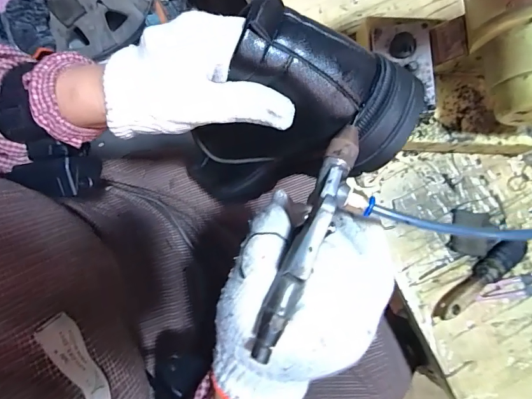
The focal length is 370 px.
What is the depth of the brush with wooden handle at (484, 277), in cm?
46.0
